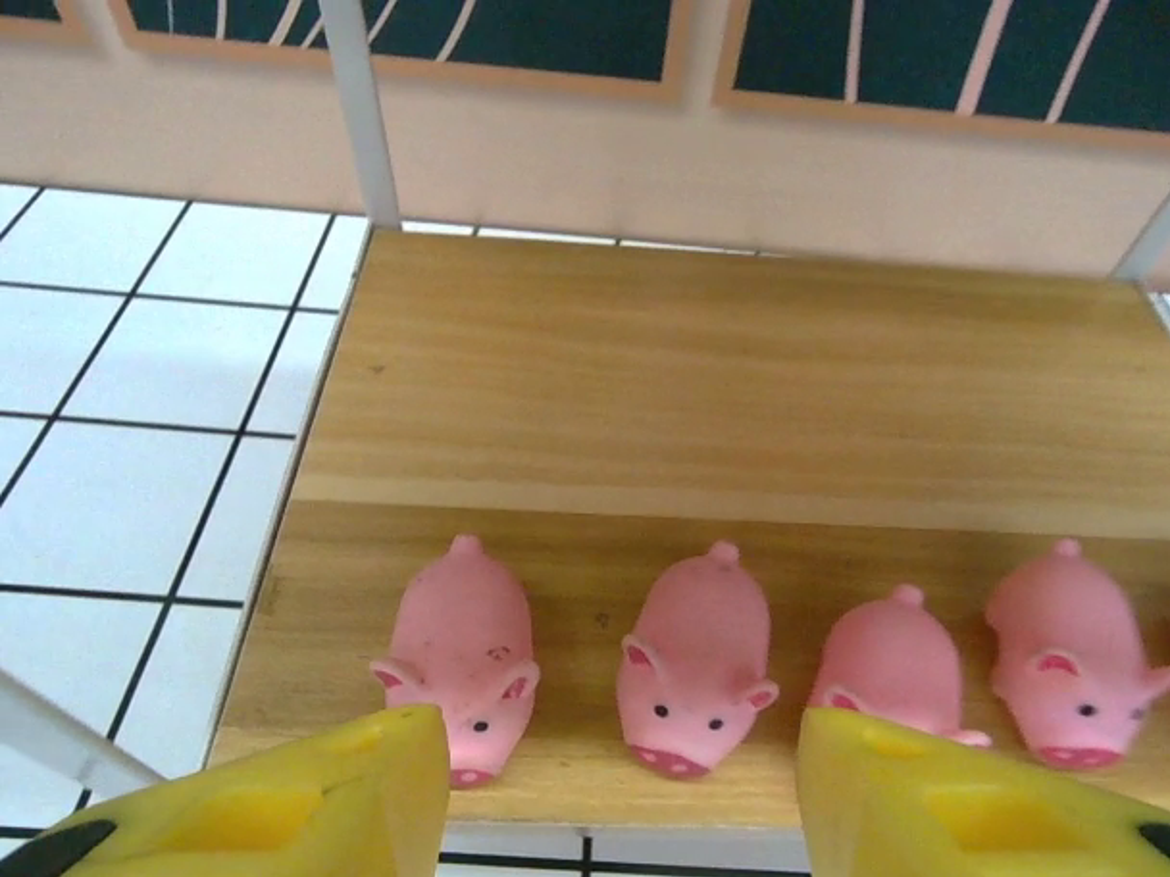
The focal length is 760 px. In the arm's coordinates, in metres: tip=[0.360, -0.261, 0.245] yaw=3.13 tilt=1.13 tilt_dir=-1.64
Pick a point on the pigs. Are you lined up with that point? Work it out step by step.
Pigs: at (693, 664)
Spot straight below the gripper: (576, 865)
Offset right in the picture ≈ 0.021 m
Offset up in the picture ≈ 0.034 m
Picture right, in the arm's axes = (cos(yaw), sin(yaw)) = (cos(3.13), sin(3.13)) = (-1.000, 0.012)
Picture up, in the arm's axes = (-sin(yaw), cos(yaw)) = (-0.012, -1.000)
Move = offset right * picture right + offset up * picture up = 0.021 * (-1.000, 0.012) + 0.034 * (-0.012, -1.000) = (-0.021, -0.034) m
Goal = tip + move = (0.360, -0.261) + (-0.021, -0.034) = (0.339, -0.295) m
Length of the move = sqrt((-0.021)^2 + (-0.034)^2) = 0.040 m
Lined up (within 0.02 m)? 0.040 >= 0.02, so no
